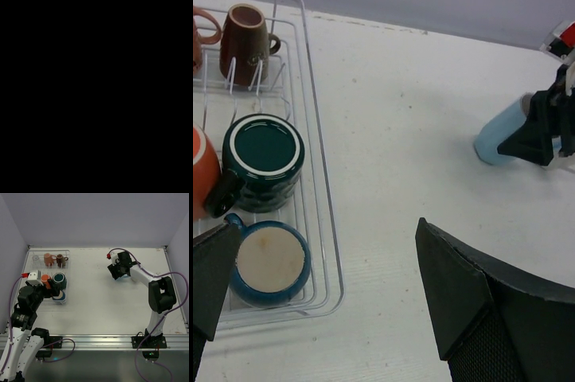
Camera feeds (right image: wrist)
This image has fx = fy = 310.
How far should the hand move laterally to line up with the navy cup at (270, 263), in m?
Estimate: 0.056 m left.
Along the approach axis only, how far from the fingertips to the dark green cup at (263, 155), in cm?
Approximately 14.9 cm.
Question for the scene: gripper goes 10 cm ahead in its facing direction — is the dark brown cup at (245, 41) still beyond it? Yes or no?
Yes.
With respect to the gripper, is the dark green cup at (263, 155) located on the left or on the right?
For the dark green cup at (263, 155), it's left.
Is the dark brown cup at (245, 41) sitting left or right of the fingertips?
Left, as far as I can tell.
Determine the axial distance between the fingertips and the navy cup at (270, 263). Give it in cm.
Approximately 6.1 cm.
